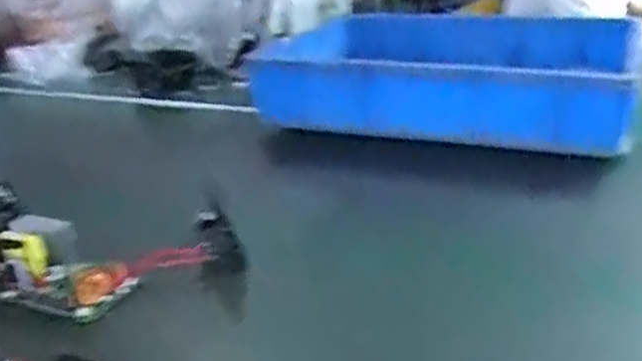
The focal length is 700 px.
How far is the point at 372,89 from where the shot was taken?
41.28 inches

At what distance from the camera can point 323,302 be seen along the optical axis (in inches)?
45.72

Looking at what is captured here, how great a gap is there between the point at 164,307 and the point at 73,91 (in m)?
1.094

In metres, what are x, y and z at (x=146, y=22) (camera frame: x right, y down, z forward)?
(-0.413, -0.375, 1.652)

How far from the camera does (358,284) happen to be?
114.1cm

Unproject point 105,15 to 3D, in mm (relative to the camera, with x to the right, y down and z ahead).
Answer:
(-458, -350, 1479)

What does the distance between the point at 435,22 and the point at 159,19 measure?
28.26 inches

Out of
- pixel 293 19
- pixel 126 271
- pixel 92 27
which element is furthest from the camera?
pixel 293 19

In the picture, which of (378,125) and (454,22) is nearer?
(378,125)

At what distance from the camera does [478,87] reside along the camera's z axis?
0.975 m

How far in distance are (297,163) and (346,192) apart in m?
0.089

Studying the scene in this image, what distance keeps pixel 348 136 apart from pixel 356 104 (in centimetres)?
5.7

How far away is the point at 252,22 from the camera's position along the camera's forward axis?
1474 mm

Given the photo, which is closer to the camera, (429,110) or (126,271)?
(126,271)

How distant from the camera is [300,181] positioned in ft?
3.554

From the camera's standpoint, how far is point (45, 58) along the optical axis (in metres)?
1.857

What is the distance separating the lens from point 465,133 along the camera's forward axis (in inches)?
40.47

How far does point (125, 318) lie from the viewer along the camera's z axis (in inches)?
30.58

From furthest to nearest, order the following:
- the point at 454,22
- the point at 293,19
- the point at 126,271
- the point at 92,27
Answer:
the point at 293,19, the point at 92,27, the point at 454,22, the point at 126,271

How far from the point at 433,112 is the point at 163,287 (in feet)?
1.583

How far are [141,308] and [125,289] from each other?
0.113 ft

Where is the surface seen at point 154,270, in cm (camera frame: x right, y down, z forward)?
(-18.4, 9.9, 77.6)
